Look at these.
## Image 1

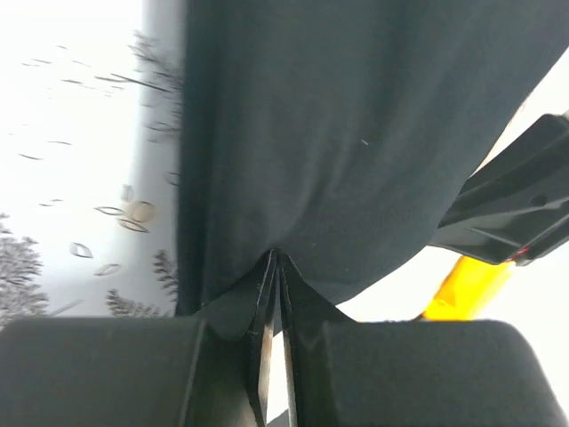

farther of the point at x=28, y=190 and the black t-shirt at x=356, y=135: the black t-shirt at x=356, y=135
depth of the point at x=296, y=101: 0.12 m
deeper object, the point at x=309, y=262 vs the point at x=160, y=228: the point at x=309, y=262
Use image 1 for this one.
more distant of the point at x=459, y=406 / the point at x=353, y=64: the point at x=353, y=64
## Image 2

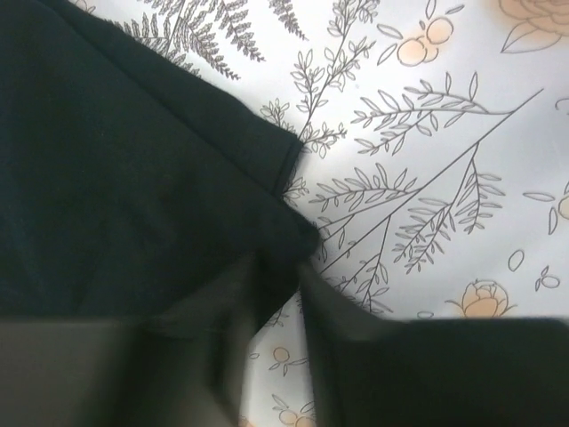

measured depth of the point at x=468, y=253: 0.13 m
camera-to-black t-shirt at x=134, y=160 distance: 0.15 m
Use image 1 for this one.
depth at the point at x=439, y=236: 0.25 m
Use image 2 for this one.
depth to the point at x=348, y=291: 0.15 m
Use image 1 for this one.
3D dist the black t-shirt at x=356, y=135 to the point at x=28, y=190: 0.12 m
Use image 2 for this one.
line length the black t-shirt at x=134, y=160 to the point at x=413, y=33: 0.12 m
